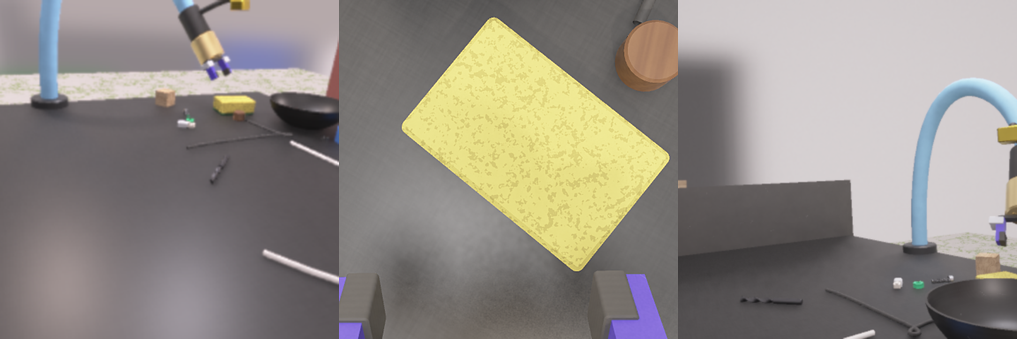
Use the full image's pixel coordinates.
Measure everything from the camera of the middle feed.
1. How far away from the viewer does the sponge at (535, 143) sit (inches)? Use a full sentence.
Along the camera's viewing axis, the sponge at (535, 143) is 8.0 inches out.
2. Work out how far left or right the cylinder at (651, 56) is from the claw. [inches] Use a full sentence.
Relative to the jaws, the side-to-side position of the cylinder at (651, 56) is 2.8 inches right.
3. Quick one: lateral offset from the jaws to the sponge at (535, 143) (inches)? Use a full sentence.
The horizontal offset in the image from the tool tip to the sponge at (535, 143) is 0.8 inches right.
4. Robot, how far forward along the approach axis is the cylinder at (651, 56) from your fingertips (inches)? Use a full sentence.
Along the tool axis, the cylinder at (651, 56) sits beyond the tool tip by 4.0 inches.
